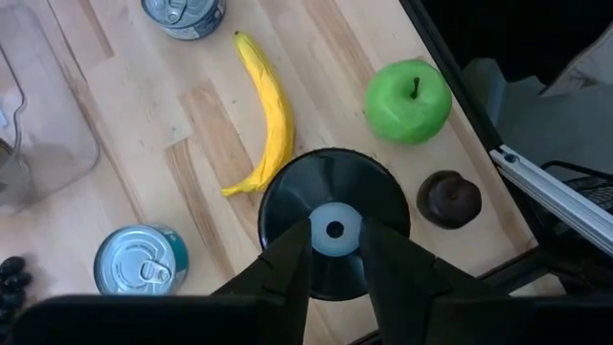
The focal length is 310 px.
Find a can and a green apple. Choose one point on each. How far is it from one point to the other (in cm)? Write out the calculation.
Can: at (141, 260), depth ≈ 31.0 cm
Green apple: at (407, 109), depth ≈ 27.0 cm
Offset in the image plane ≈ 29.2 cm
Depth offset = 31.0 − 27.0 = 4.0 cm
Total distance = √(offset in the image plane² + depth offset²) = √(29.2² + 4.0²) = 29.5 cm
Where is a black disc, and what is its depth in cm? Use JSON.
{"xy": [332, 175], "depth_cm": 13.1}
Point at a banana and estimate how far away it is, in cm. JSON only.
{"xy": [275, 102], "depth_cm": 31.0}
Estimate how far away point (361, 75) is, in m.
0.344
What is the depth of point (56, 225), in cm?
34.8
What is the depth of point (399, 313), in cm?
7.4
